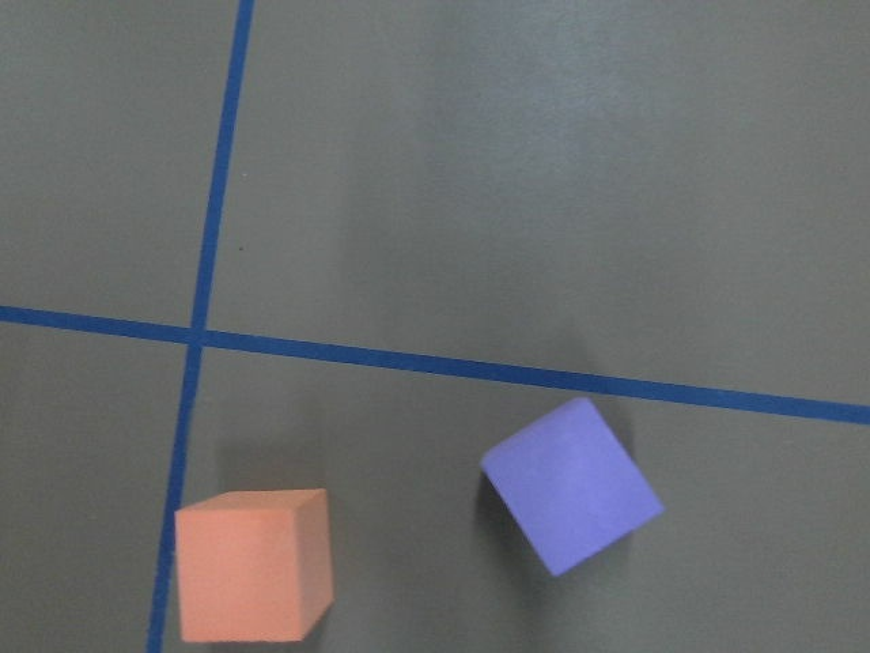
check: width of the purple block at <575, 493> < 0.04 meters? Write 1 for yes and 0 for no. -> 0
From this vantage point, how far off is the orange block at <254, 558>? -> Roughly 0.289 meters.
How much is the distance from the orange block at <254, 558> to the purple block at <575, 493>? -> Roughly 0.150 meters.
